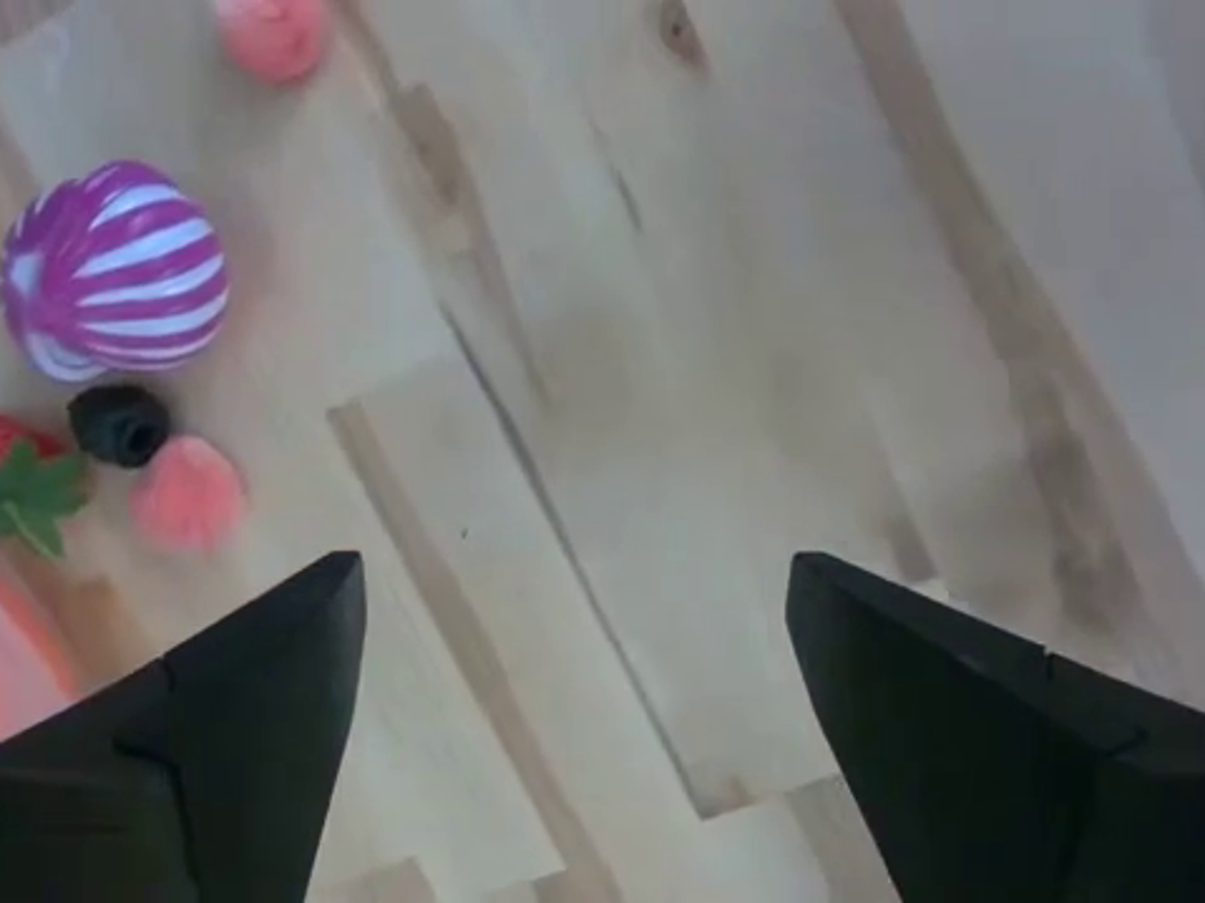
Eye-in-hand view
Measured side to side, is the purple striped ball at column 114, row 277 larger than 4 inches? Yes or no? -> No
